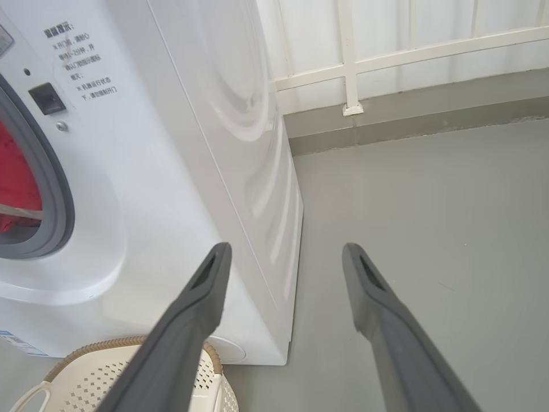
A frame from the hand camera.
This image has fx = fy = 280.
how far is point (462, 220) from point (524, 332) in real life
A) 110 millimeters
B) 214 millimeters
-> B
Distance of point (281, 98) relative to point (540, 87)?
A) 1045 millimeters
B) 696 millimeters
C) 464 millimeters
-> B
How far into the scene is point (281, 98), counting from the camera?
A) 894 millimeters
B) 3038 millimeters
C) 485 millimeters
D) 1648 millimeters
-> A
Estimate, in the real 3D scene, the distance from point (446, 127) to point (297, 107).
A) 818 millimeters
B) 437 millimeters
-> B
